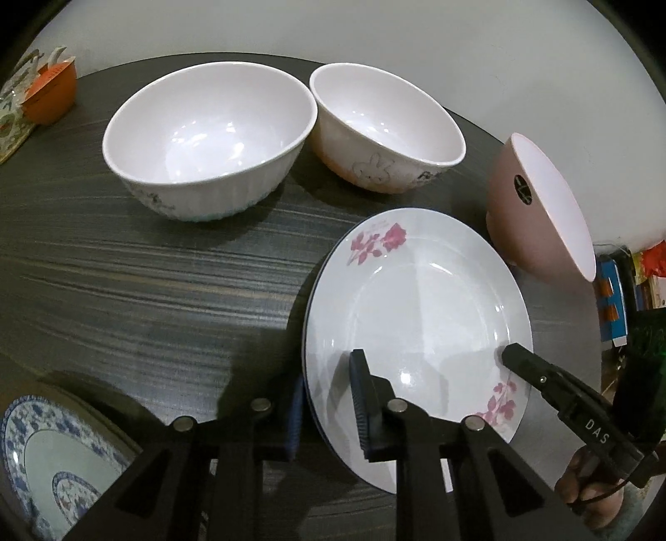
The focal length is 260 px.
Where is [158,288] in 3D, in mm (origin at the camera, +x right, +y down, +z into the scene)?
(-93, 1, 119)

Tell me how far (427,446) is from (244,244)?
0.130 meters

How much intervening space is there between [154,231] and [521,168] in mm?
239

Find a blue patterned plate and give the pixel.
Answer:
(50,462)

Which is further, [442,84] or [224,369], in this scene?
[442,84]

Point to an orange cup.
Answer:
[50, 94]

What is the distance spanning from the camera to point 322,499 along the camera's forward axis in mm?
109

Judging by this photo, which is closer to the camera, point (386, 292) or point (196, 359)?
point (196, 359)

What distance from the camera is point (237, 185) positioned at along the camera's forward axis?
0.094m

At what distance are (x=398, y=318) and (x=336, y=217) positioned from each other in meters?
0.073

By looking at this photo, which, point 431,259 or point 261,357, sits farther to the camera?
point 431,259

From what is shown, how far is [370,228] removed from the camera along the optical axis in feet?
0.427

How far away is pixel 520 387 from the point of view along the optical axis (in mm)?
136

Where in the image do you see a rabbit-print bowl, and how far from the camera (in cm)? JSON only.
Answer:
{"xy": [386, 129], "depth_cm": 17.2}

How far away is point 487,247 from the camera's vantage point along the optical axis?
0.147m

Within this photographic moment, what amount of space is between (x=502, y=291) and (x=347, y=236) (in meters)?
0.118

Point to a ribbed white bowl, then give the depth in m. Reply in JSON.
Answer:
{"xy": [207, 137], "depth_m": 0.134}

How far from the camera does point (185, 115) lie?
0.388ft

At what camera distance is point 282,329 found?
0.132m

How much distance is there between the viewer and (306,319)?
104 millimetres

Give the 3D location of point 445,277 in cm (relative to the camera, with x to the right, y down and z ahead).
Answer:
(7.4, -0.5, 15.3)
